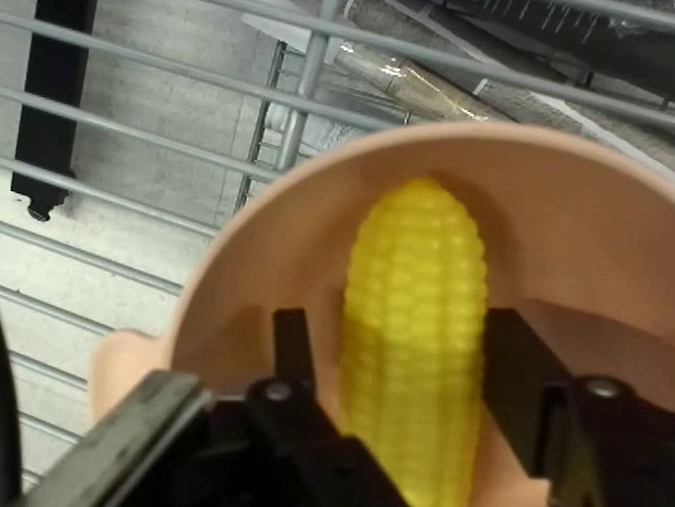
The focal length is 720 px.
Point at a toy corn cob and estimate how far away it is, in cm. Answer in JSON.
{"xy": [414, 309], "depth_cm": 15.7}
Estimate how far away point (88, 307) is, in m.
1.01
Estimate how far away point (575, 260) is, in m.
0.16
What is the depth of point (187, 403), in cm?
12.1
